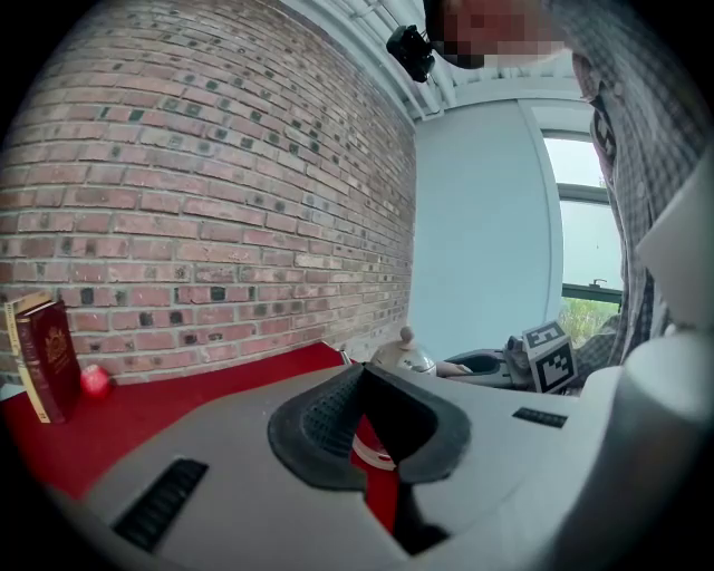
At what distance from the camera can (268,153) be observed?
42.9 centimetres

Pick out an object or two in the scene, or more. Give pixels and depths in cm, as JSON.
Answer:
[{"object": "kettle", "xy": [404, 357], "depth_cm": 23.2}]

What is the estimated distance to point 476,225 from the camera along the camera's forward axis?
1.069m

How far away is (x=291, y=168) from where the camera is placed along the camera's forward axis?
50.4 centimetres

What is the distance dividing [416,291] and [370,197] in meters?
0.862

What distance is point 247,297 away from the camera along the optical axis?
1.493ft

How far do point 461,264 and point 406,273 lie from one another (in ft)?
1.404

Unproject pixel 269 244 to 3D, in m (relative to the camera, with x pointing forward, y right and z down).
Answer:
(0.493, -0.284, -0.121)

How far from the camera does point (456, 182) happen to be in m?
1.129

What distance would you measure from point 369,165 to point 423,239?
2.487ft

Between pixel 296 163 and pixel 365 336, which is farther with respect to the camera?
pixel 365 336

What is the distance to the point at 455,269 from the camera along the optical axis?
118.8cm

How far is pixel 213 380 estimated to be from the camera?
33.4 centimetres

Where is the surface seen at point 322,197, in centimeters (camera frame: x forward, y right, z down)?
(62.8, -14.4, -34.2)

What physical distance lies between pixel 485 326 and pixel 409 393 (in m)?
1.358

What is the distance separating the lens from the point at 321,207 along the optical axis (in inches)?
24.86

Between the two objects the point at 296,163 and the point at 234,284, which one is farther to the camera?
the point at 296,163

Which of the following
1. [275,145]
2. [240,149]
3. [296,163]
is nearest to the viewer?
[240,149]
